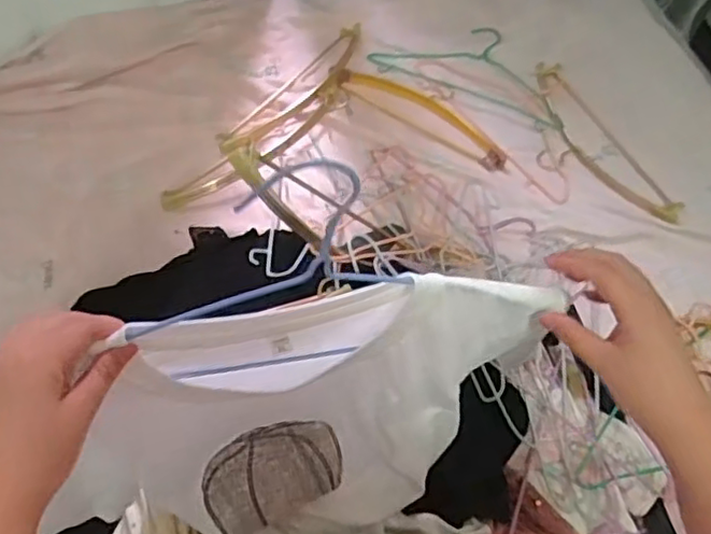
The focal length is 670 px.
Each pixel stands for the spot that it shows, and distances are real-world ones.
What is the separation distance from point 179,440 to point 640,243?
2.689ft

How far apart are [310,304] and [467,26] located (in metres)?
0.99

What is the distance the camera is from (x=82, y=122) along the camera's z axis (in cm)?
111.7

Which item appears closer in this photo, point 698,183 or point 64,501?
point 64,501

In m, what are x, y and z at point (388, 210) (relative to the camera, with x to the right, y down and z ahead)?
(0.053, -0.092, 1.080)

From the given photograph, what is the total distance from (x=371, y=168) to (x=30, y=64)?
62.4 cm

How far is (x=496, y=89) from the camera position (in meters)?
1.19

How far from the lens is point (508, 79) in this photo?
1207mm

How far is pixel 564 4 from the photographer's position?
1.26 meters

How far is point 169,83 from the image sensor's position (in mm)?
1149

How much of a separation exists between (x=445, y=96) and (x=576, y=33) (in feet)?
0.91

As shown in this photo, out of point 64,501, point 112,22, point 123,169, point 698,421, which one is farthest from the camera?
point 112,22

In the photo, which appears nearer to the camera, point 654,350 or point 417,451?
point 654,350

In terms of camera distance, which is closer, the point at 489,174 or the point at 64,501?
the point at 64,501

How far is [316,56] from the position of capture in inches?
48.05

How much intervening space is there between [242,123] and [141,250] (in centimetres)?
30.2

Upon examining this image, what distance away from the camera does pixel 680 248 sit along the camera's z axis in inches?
42.07

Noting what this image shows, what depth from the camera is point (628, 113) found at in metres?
1.15

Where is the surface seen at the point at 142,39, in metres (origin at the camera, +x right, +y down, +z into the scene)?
(-0.385, -0.411, 1.183)

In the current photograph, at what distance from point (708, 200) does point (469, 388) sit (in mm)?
561

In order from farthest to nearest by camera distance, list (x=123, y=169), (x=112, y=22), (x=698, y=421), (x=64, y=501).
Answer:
(x=112, y=22), (x=123, y=169), (x=64, y=501), (x=698, y=421)

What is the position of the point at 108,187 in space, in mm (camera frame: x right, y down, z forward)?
(-392, -126, 1049)

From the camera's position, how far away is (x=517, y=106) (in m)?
1.17
